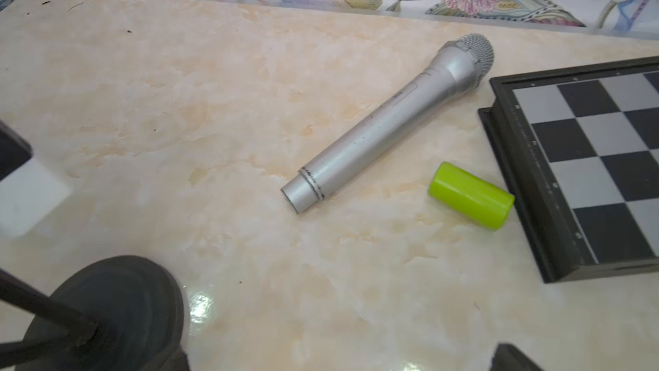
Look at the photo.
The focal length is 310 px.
**For someone facing the lens head-on, which arm, left or right, could reach the silver microphone without crossing their body?**
left

**To crop the smooth lime-green cylinder seen at column 464, row 192 out of the photo while keeping the silver microphone, which edge should you trim from: top or bottom?**
bottom

**If the photo is cropped starting at the lower edge, would the smooth lime-green cylinder seen at column 464, row 192 be removed before the silver microphone?**
yes

**To drop the smooth lime-green cylinder seen at column 464, row 192 out of the shot soonest, which way should the camera pan, left or right?**
left

